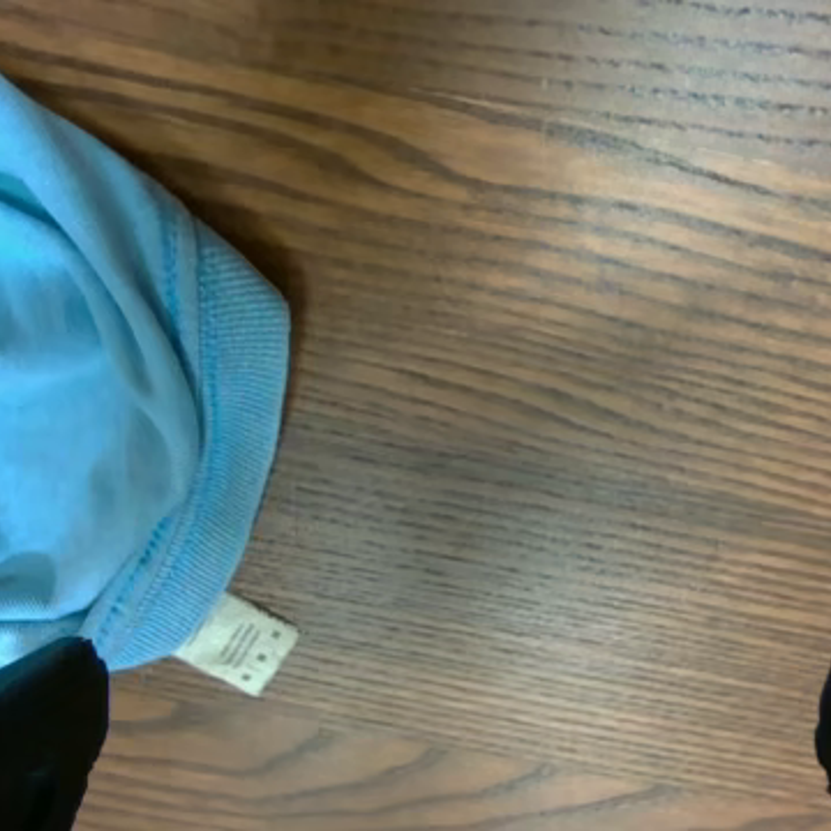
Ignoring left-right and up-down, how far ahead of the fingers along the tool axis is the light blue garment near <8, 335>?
Approx. 3.0 in.
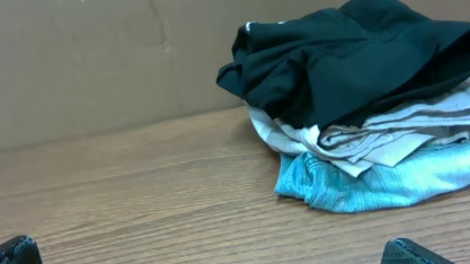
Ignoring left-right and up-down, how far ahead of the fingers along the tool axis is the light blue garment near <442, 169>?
Approx. 8.6 in.
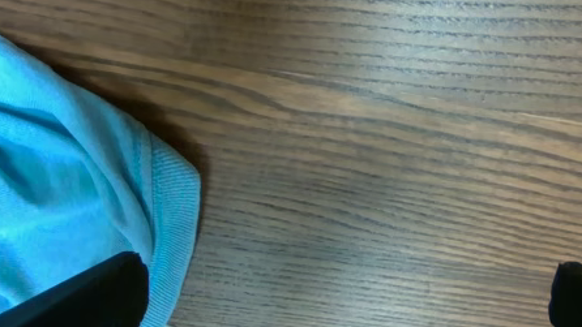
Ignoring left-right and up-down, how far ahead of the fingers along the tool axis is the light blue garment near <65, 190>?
Approx. 2.8 in.
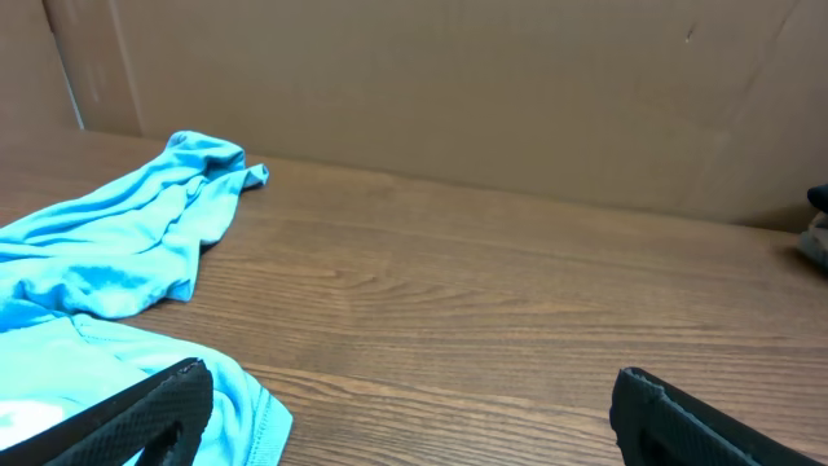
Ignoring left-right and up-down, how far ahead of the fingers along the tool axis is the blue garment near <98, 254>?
Approx. 9.2 in.
